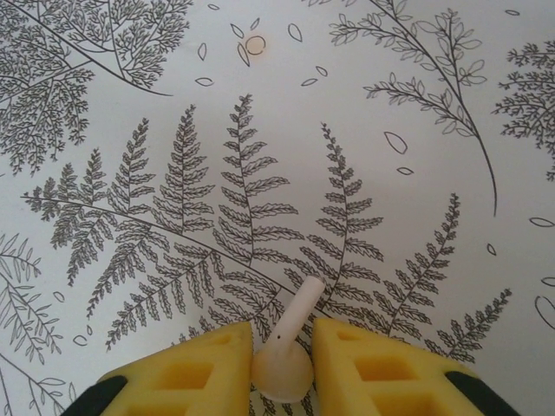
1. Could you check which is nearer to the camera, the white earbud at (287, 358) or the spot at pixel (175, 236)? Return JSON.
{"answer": "white earbud at (287, 358)"}
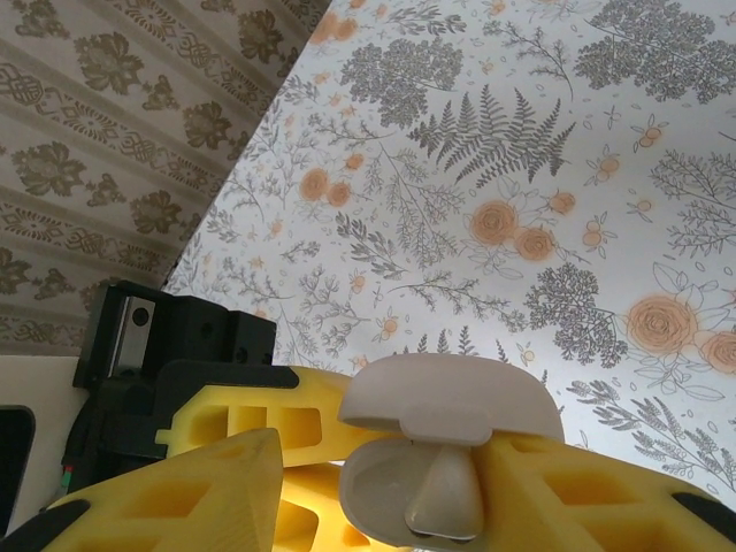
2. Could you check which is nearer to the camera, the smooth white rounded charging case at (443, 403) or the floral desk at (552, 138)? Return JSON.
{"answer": "smooth white rounded charging case"}
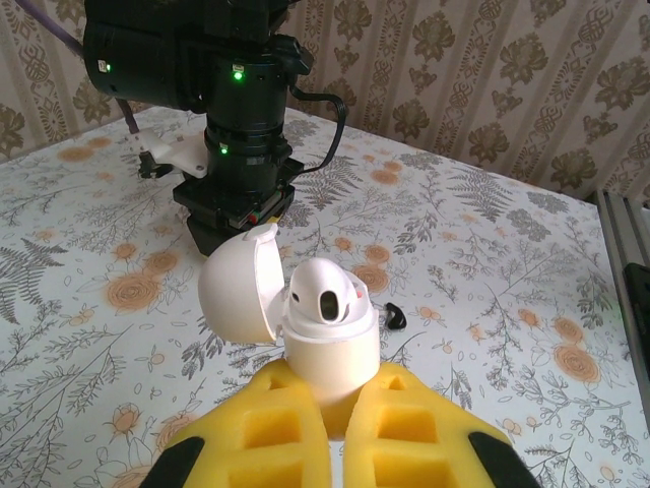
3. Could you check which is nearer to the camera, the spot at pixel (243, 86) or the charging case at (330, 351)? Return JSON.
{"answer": "charging case at (330, 351)"}
